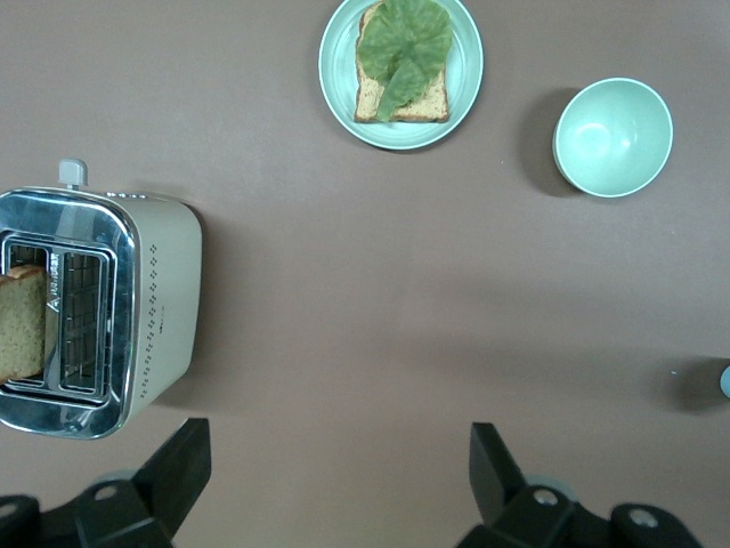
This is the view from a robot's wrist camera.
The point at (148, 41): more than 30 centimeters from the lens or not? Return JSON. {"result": true}
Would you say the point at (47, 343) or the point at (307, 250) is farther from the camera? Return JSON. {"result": "point at (307, 250)"}
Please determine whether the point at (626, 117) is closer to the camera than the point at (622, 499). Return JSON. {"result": true}
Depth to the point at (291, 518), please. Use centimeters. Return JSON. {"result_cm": 65.4}
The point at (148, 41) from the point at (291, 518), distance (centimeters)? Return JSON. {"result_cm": 68.5}
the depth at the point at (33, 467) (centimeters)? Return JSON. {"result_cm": 64.9}
